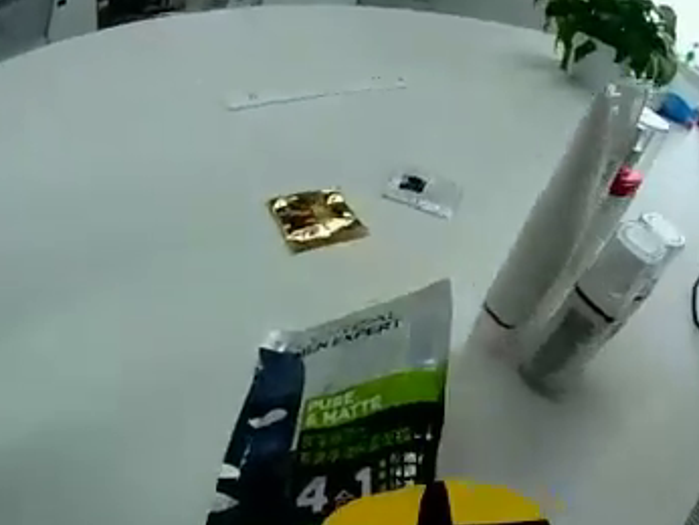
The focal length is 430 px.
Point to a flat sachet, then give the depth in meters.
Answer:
(334,461), 0.151 meters

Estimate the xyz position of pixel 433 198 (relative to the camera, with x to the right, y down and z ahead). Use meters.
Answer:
(0.075, -0.058, 0.380)

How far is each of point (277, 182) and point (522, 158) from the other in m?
0.295

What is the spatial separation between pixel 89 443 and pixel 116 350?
0.062 m

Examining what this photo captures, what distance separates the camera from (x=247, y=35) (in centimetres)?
71.0

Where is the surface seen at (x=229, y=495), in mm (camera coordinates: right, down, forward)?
(-60, 106, 173)

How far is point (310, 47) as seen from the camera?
0.682 m

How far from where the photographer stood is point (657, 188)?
512 mm

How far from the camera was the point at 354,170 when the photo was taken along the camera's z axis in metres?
0.398

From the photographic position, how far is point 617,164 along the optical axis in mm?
174

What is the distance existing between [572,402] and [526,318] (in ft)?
0.238

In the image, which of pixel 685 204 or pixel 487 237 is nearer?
pixel 487 237

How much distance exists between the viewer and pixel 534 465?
0.206 metres

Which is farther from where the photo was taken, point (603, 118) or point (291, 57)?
point (291, 57)

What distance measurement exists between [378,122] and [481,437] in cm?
37.7

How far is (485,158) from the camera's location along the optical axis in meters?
0.457

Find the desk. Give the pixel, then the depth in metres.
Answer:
(67, 206), 0.319 metres

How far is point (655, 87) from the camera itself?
0.837 metres

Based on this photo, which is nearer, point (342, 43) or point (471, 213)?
point (471, 213)
